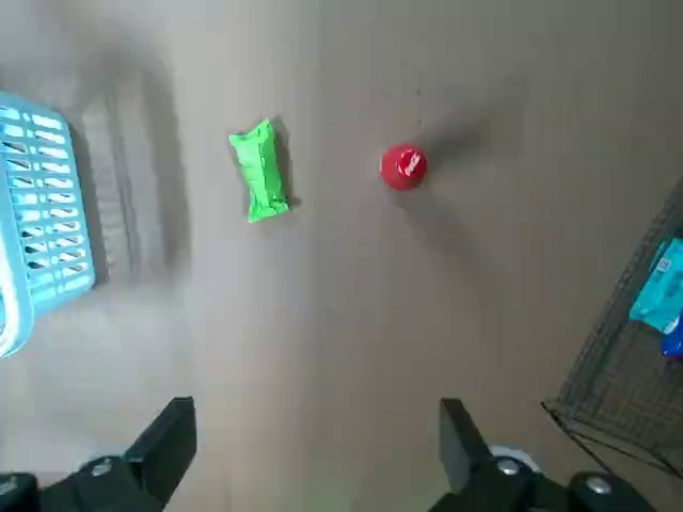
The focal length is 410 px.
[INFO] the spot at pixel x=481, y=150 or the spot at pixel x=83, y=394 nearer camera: The spot at pixel x=481, y=150
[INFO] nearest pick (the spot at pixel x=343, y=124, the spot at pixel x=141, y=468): The spot at pixel x=141, y=468
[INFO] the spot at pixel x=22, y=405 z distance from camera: 0.65 meters
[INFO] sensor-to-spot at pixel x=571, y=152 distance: 0.54 meters
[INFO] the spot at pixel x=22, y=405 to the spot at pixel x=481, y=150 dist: 0.79 meters
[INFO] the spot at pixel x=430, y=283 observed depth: 0.58 meters
